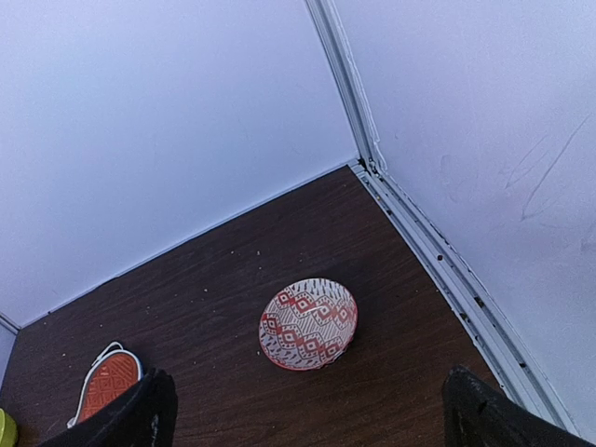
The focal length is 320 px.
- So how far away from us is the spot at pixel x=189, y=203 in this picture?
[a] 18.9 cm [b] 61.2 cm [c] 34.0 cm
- [b] 61.2 cm
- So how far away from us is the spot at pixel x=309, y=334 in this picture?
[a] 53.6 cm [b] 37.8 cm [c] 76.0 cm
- [b] 37.8 cm
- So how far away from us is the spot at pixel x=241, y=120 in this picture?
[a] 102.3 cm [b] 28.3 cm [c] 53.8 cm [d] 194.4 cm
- [c] 53.8 cm
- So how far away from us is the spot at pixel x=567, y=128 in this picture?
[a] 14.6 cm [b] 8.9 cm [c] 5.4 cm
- [a] 14.6 cm
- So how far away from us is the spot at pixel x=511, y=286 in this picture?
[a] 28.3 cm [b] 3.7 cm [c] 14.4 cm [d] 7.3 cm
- [a] 28.3 cm
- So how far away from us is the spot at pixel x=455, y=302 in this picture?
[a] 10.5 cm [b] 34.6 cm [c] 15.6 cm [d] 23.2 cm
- [b] 34.6 cm
